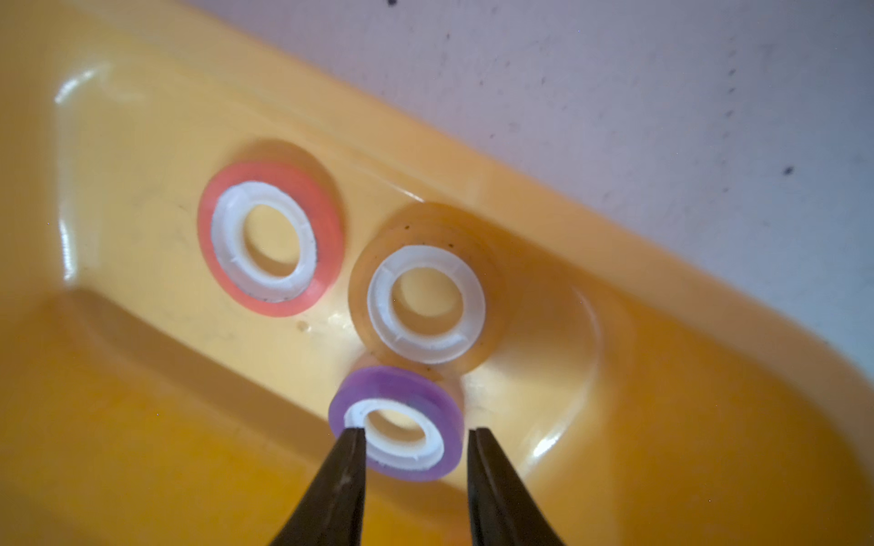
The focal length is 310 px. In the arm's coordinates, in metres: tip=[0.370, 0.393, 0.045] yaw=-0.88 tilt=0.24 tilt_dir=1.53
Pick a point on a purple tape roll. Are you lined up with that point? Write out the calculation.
Purple tape roll: at (380, 387)
Where the gripper would land: (435, 414)
Gap right in the picture ~ -0.019 m
Gap up in the picture ~ 0.008 m
Picture right, in the arm's axes = (cos(yaw), sin(yaw)) = (cos(-0.88), sin(-0.88)) = (0.637, -0.771)
Picture up, in the arm's axes = (-sin(yaw), cos(yaw)) = (0.771, 0.637)
Move = gap right * picture right + gap up * picture up = -0.019 * (0.637, -0.771) + 0.008 * (0.771, 0.637) = (-0.006, 0.020) m
Target = tip + move = (0.370, 0.393) + (-0.006, 0.020) = (0.364, 0.413) m
Distance to move = sqrt((-0.006)**2 + 0.020**2) = 0.021 m
Lined up (within 0.02 m)? 0.021 >= 0.02, so no
